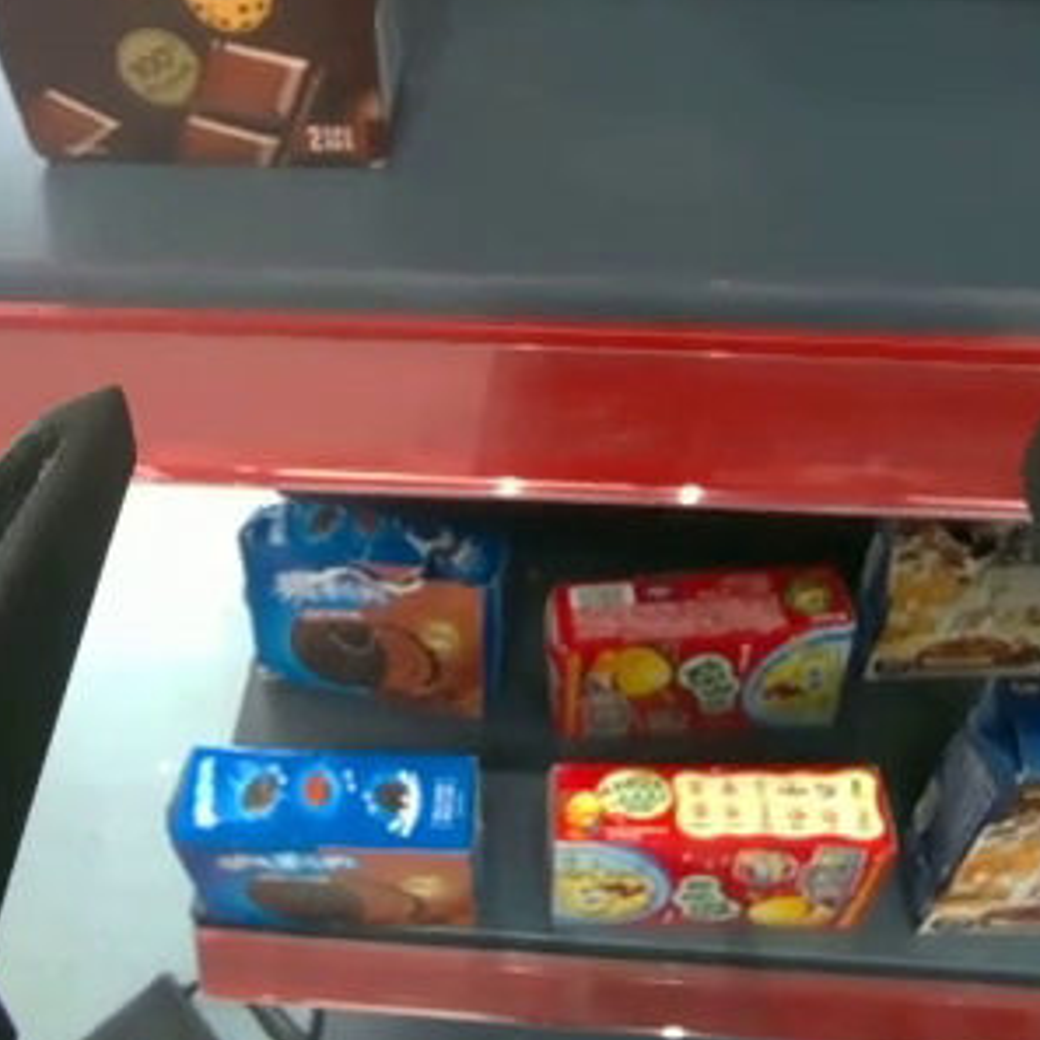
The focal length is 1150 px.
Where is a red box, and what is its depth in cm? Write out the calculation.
Location: (691, 842)
Edges: (555, 845), (894, 845)
Span in the image = 894 − 555 = 339 px
Physical span ≈ 14.6 cm
Depth = focal length × physical span / span in the image = 1150 × 14.6 / 339 = 49.5 cm
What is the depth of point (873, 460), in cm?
25.1
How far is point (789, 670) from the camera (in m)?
0.58
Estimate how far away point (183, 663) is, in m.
1.25
